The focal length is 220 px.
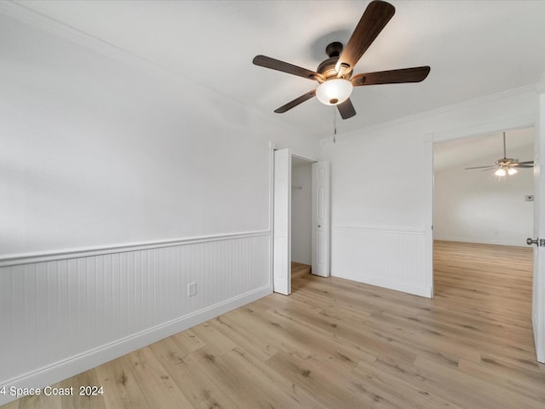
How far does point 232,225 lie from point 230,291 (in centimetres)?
81

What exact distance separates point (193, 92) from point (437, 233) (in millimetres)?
9683

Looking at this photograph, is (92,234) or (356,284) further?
(356,284)

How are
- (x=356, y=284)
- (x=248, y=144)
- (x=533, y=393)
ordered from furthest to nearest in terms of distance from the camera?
(x=356, y=284), (x=248, y=144), (x=533, y=393)

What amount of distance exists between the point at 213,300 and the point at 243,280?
464 mm

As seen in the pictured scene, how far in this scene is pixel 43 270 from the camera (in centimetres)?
157

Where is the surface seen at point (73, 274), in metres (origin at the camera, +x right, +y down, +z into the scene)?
(-1.49, 0.53, 1.67)

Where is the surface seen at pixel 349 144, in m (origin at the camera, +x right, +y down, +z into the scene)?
(1.37, -1.07, 3.82)

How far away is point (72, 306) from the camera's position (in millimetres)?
1662

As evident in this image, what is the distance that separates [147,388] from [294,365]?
1.05 m

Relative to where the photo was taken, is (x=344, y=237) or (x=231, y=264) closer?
(x=231, y=264)

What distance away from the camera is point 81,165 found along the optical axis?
5.65 feet

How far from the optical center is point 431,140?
9.70 feet

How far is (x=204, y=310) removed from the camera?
2.42m

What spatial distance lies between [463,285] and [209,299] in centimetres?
384

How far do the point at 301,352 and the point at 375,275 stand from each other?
7.02 feet

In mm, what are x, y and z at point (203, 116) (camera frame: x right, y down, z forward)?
(-760, -980, 2439)

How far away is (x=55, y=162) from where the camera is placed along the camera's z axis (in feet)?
5.31

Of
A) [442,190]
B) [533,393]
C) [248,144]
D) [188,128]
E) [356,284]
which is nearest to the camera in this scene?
[533,393]

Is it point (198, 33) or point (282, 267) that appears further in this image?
point (282, 267)

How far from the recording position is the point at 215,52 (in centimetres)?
190

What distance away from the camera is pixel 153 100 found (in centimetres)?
208

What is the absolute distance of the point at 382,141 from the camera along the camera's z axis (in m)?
3.43
